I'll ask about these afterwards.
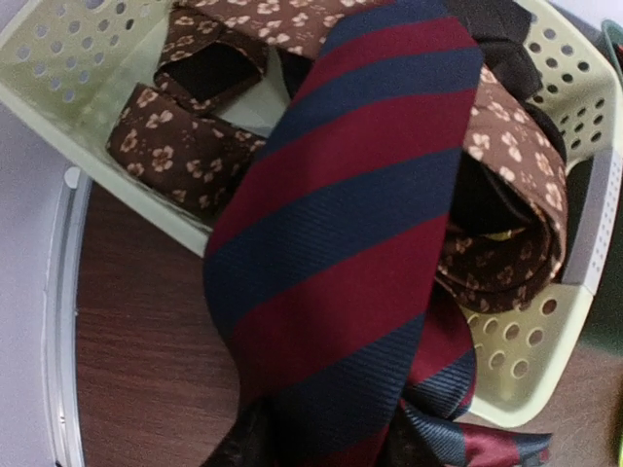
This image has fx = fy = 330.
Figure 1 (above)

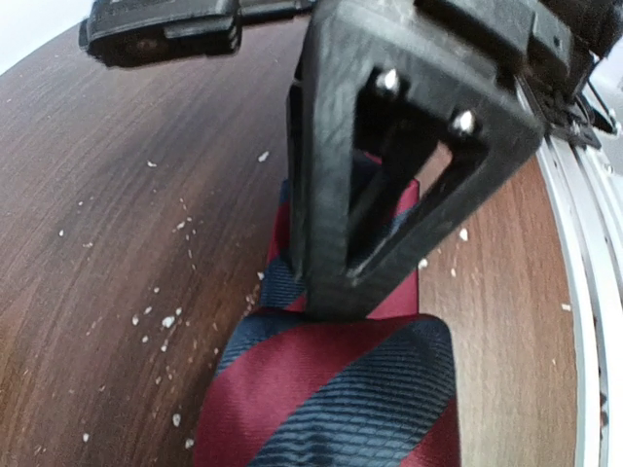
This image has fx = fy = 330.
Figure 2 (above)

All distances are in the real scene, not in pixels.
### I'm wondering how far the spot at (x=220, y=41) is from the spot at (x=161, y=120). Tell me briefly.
Somewhere around 13.3 cm.

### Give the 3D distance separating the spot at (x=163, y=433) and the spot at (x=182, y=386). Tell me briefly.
It comes to 2.0 cm.

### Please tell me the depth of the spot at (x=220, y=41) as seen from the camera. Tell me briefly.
Depth: 9.3 cm.

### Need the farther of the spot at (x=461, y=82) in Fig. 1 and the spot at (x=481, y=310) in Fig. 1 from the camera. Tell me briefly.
The spot at (x=481, y=310) in Fig. 1 is more distant.

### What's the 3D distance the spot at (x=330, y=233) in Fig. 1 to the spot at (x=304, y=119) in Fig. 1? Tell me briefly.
The distance is about 4.0 cm.

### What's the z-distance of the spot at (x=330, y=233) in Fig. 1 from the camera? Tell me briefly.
8.0 cm from the camera.

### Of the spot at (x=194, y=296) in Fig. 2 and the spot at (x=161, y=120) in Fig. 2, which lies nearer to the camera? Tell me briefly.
Pretty sure it's the spot at (x=194, y=296) in Fig. 2.

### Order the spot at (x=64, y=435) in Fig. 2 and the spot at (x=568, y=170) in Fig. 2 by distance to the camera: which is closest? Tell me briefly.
Going with the spot at (x=64, y=435) in Fig. 2.

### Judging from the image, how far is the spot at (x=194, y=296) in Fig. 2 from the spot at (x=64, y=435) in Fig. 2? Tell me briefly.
Close to 8.5 cm.

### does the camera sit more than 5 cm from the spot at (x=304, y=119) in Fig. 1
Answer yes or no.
Yes.

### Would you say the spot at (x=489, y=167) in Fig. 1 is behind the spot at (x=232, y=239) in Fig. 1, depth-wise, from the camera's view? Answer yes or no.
Yes.

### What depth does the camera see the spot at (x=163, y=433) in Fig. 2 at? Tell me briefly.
Approximately 9.7 cm.

